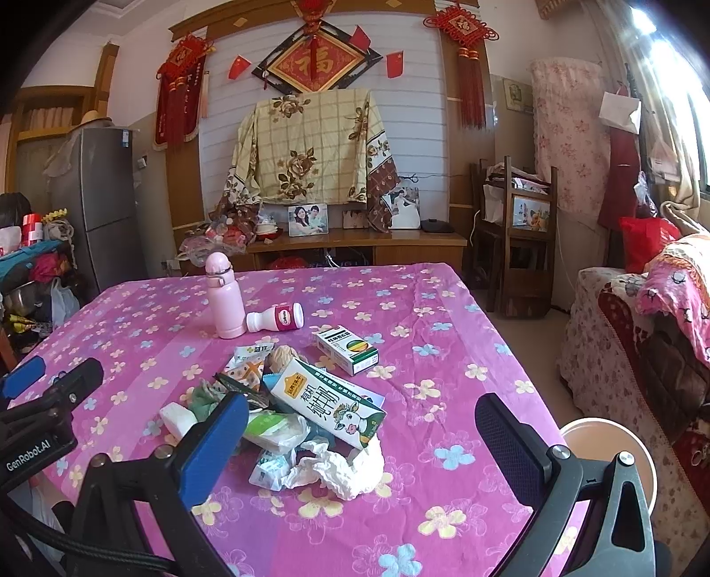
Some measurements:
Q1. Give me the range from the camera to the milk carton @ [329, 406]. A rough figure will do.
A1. The depth is 27 cm.

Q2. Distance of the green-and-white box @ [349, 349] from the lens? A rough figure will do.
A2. I'd say 41 cm.

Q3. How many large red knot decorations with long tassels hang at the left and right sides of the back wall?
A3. There are two, one on each side.

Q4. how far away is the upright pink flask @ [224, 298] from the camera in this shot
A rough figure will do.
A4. That's 47 cm.

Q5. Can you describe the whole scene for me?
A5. A table with a purple flowered cloth fills the foreground, with a pile of packaging and crumpled tissue between black gripper jaws and a pink flask further back. Behind it are a wooden cabinet with framed photos, a cloth-draped object and red hanging decorations on the wall. A grey fridge stands on the left, and a cloth-covered seat and a bright window are on the right.

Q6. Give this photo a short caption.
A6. A robot's grippers reach over a cluttered table with a floral cloth in a home decorated with red ornaments.

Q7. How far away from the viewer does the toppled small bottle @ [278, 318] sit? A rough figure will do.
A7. Maybe 50 cm.

